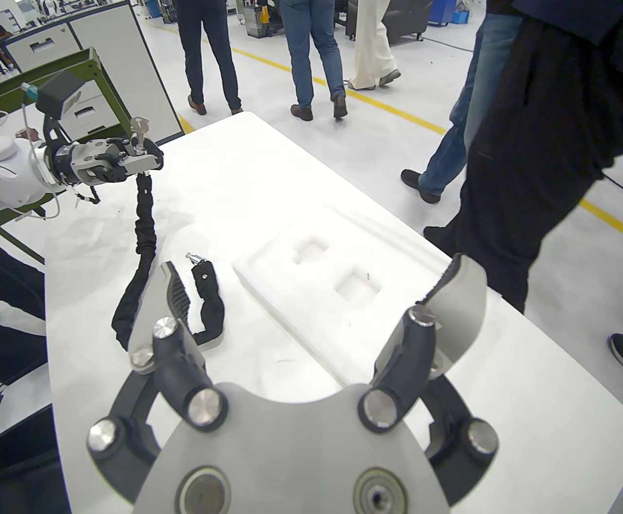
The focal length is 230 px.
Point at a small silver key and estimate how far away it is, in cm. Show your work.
Pixel: (139, 125)
Endpoints: (139, 117), (139, 146)
Span in pixels = 146 − 117 = 29 px
True span ≈ 4.3 cm
Distance from the camera = focal length × true span ÷ span in pixels = 230 × 4.3 ÷ 29 = 34.1 cm
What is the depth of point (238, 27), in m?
4.203
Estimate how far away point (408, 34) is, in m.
2.756
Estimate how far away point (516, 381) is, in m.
0.254
